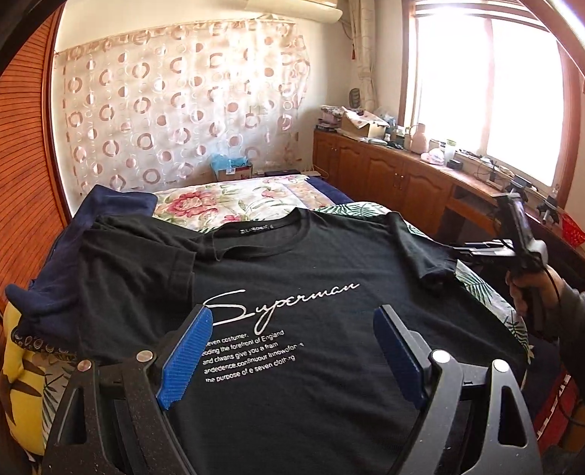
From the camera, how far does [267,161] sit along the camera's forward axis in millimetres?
2042

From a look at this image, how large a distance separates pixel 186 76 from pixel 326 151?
54.08 inches

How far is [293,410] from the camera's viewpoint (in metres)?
0.159

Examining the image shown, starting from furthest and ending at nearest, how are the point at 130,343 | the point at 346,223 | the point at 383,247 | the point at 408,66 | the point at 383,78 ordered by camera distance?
the point at 383,78 > the point at 408,66 > the point at 346,223 > the point at 383,247 > the point at 130,343

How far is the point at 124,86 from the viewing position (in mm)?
1179

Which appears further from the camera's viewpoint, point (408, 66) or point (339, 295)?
point (408, 66)

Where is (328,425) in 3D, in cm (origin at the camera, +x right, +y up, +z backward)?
(3.0, -15.4, -14.6)

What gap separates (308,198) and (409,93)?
4.340ft

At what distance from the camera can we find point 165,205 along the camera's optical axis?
1.080 metres

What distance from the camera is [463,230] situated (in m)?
1.244

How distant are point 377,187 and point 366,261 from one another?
1.412 meters

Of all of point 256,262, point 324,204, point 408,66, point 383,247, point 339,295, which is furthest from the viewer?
point 408,66

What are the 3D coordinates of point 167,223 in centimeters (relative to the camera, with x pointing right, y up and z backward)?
(-18.5, 2.2, -31.5)

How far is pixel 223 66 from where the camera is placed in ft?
4.814

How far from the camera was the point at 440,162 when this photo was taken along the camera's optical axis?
123.4 centimetres

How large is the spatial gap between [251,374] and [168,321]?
0.341 ft

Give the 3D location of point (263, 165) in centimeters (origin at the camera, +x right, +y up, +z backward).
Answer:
(-25.8, 65.4, -204.6)

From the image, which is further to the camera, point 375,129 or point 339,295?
point 375,129

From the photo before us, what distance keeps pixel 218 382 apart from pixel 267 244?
0.733 ft

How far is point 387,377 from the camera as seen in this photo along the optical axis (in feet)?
0.595

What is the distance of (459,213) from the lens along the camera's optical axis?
3.491 feet

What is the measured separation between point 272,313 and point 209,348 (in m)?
0.080

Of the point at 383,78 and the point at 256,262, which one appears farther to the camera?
the point at 383,78
